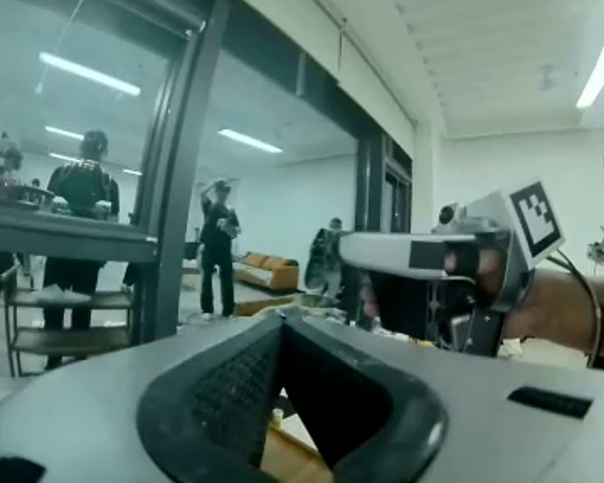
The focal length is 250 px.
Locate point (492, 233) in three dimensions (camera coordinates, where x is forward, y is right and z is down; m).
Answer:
(0.171, 0.142, -0.002)

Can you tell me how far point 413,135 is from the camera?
8.802ft

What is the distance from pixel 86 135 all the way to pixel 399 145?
2438 millimetres

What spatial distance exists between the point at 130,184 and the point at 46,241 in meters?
0.33

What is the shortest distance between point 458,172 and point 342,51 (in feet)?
8.36

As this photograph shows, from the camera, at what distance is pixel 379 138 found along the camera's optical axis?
6.757 ft

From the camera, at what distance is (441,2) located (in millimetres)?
1273

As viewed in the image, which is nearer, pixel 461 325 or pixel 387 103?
pixel 461 325

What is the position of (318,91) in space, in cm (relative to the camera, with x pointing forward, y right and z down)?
(159.0, 13.7, -104.5)

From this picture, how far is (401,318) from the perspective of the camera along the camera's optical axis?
0.749 feet

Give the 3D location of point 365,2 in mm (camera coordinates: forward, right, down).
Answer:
(1161, 450, -1473)

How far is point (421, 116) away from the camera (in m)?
2.58

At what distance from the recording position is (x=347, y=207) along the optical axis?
7.266 ft

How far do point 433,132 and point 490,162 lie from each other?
40.24 inches

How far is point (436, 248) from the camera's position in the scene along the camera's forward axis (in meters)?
0.17

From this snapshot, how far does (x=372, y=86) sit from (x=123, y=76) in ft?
5.79

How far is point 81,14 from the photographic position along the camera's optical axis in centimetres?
44.1

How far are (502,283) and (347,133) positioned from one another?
2.08 meters

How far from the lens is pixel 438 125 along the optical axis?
2823mm

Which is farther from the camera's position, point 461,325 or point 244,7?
point 244,7

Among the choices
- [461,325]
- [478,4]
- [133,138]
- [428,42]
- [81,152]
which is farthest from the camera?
[428,42]

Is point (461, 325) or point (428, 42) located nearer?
point (461, 325)

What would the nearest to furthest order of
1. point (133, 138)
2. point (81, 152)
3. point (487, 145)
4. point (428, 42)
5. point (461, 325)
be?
point (461, 325)
point (81, 152)
point (133, 138)
point (428, 42)
point (487, 145)
